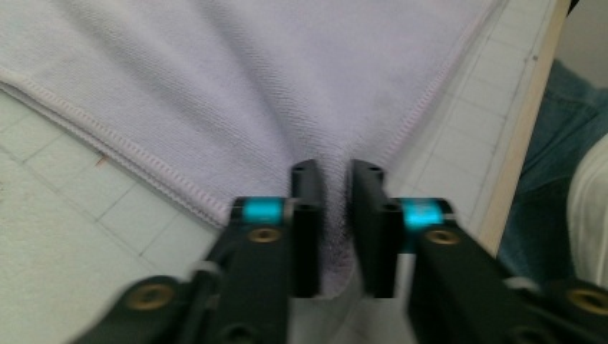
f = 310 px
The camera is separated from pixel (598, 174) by 213 mm.
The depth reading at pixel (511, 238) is 220 mm.
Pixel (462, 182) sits 128 mm from the camera.
